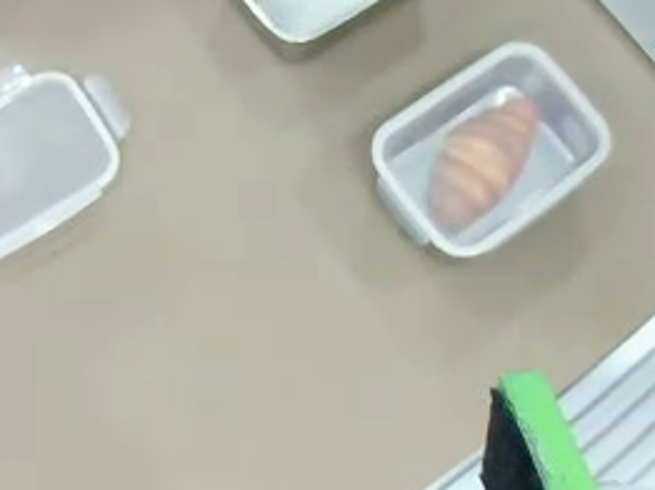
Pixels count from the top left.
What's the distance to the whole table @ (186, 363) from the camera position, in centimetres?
73.4 cm
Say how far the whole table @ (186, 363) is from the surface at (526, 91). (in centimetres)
38.7 cm
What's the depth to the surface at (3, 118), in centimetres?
77.6 cm
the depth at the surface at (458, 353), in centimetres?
75.6 cm
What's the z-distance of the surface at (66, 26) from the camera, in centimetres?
81.3 cm
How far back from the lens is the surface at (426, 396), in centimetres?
74.3 cm
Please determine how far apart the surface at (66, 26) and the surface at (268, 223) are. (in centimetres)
27.3 cm
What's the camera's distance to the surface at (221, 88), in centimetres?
80.6 cm
